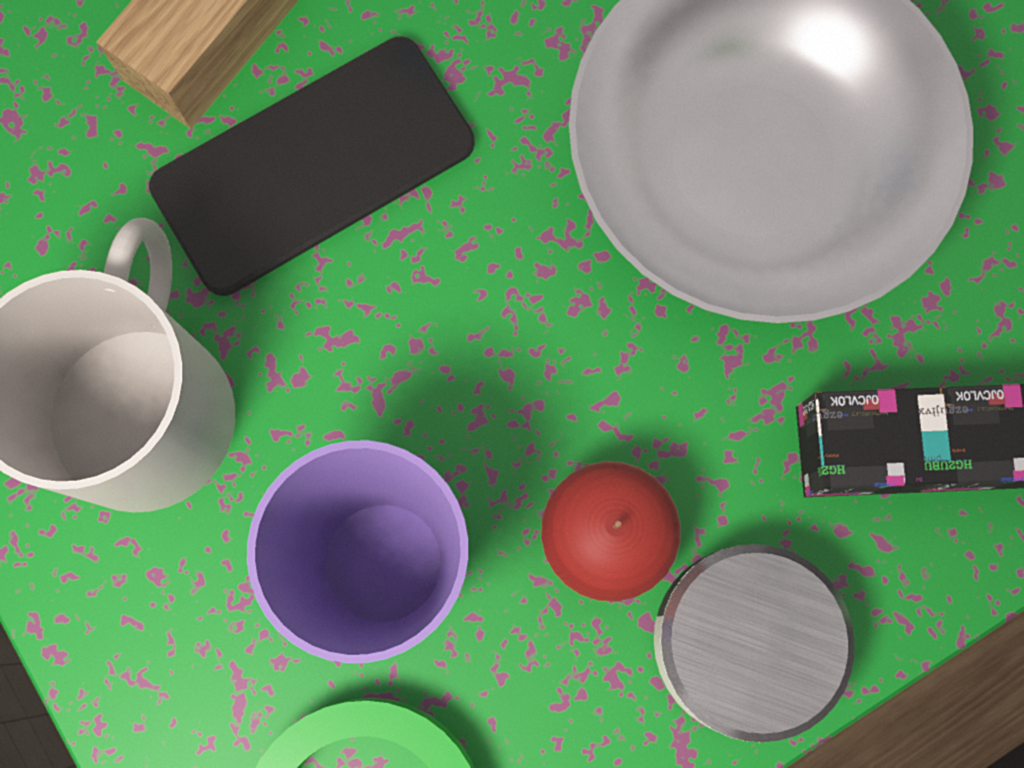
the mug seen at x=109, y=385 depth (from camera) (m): 0.58
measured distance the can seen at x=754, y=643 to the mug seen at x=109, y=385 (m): 0.32
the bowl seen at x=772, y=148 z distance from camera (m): 0.61
